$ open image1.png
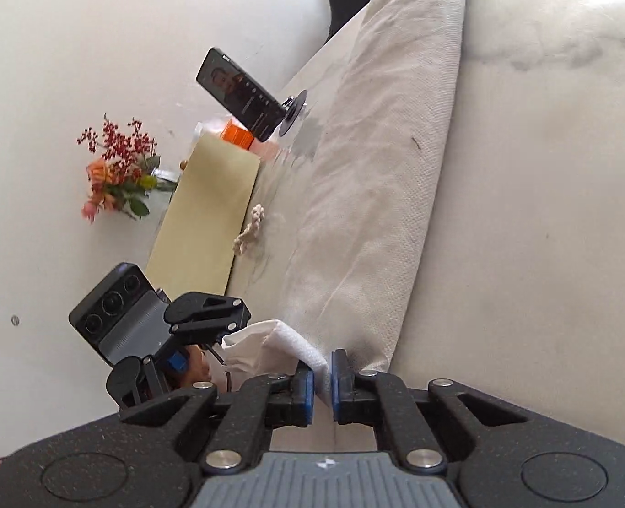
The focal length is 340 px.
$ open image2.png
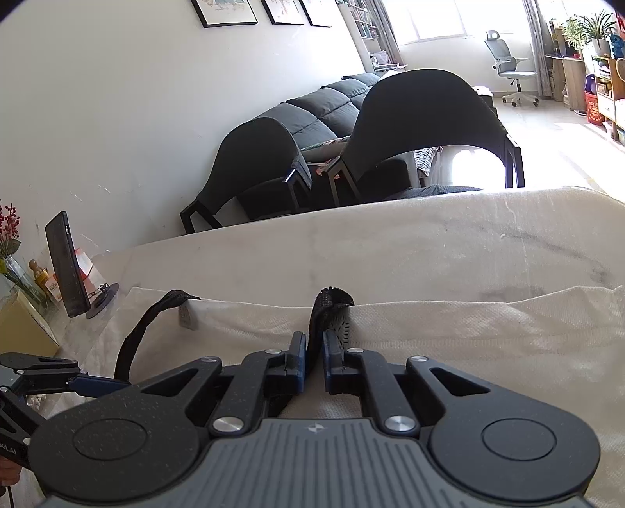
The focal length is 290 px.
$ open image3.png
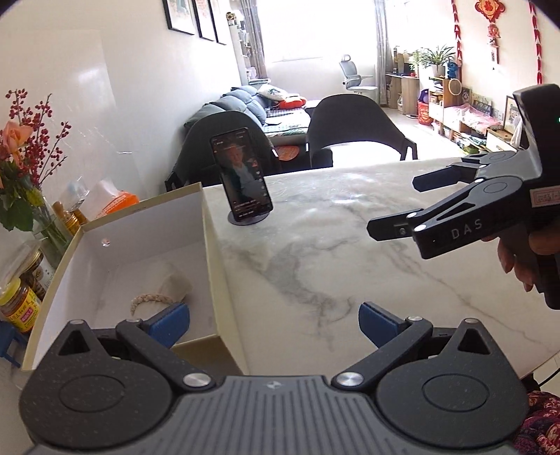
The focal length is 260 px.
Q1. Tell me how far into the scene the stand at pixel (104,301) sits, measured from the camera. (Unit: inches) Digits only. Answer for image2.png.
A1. 15.8

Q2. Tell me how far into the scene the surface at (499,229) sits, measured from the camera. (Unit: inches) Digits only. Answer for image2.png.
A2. 7.5

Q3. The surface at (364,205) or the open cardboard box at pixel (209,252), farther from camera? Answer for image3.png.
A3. surface at (364,205)

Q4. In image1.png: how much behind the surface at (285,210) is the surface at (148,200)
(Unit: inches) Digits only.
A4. 17.5

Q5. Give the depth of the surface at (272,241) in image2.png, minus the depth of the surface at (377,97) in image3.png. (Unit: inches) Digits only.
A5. -152.6

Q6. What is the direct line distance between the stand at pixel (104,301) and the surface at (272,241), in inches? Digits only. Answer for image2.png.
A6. 13.2

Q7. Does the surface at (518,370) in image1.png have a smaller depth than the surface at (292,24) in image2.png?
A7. Yes

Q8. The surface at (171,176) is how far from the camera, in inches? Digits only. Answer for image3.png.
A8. 43.0

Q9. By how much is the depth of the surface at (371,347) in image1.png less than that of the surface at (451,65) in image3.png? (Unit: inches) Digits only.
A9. 80.1

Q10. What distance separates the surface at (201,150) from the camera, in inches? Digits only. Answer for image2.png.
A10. 46.4

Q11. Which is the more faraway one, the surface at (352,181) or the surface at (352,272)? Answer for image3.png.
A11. surface at (352,181)

